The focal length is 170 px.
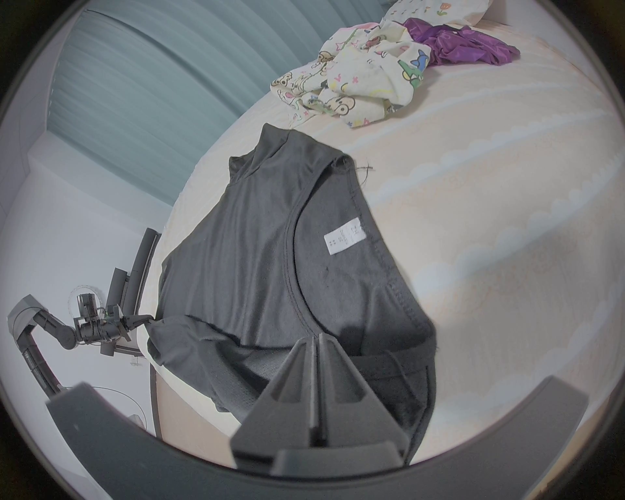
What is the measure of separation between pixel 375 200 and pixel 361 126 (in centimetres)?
11.4

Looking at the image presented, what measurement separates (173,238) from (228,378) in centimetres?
68.7

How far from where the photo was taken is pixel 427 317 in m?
0.081

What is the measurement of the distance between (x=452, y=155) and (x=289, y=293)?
179 millimetres

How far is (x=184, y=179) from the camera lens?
1670mm

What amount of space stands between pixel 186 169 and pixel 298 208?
7.146ft

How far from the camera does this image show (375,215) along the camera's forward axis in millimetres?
125

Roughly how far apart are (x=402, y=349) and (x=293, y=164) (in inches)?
8.21

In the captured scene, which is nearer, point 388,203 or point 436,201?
point 436,201

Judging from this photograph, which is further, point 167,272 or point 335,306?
point 167,272

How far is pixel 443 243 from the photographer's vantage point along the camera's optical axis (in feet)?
0.294

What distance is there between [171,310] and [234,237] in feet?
0.887

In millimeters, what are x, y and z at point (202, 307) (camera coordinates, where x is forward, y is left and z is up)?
(216, 163, -86)

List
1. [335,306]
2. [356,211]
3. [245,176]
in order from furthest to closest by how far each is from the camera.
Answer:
1. [245,176]
2. [356,211]
3. [335,306]

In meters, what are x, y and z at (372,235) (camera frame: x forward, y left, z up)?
(0.119, -0.044, 0.010)

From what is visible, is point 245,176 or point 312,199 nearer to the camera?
point 312,199

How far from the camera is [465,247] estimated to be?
81 mm

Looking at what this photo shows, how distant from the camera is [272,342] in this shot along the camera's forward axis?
0.130 m

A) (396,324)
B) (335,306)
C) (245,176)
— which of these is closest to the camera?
(396,324)

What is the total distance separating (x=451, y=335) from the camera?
69 mm

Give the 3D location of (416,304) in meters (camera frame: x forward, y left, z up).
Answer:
(0.086, -0.061, -0.032)

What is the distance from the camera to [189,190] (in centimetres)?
73.5

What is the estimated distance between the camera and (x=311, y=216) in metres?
0.159
